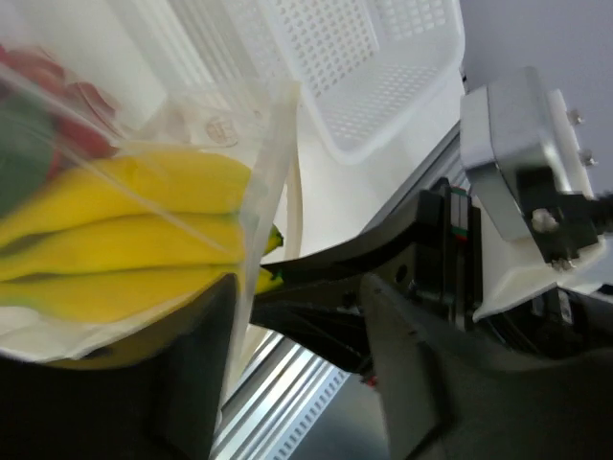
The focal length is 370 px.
Query: Depth-wise, the bananas at 124,230 or the white perforated tray at 383,77: which comes first?
(A) the white perforated tray
(B) the bananas
Result: B
Query: Need depth of the spot at 238,56 from the camera.
(A) 37.7 centimeters
(B) 17.5 centimeters
Result: A
Query: What is the distance between the camera and the spot at 429,347?
(A) 7.9 centimeters
(B) 3.9 centimeters
Result: A
Query: In this picture, how far from the camera is the spot at 466,328?
(A) 49.5 centimeters
(B) 7.6 centimeters
(C) 14.2 centimeters
(D) 26.5 centimeters
Result: C
Query: Quick one: depth of the spot at 468,48?
(A) 125.4 centimeters
(B) 37.4 centimeters
(C) 68.5 centimeters
(D) 229.5 centimeters
Result: C
Query: How far is the spot at 72,298 from where the picture was taken?
(A) 11.2 centimeters
(B) 18.3 centimeters
(C) 30.1 centimeters
(D) 49.4 centimeters
Result: B
Query: How far from the camera would you say the spot at 129,345 is?
(A) 7.8 centimeters
(B) 3.8 centimeters
Result: A
Query: What's the distance between the bananas at 124,230 and the spot at 72,298?
(A) 4.2 centimeters
(B) 7.4 centimeters
Result: A
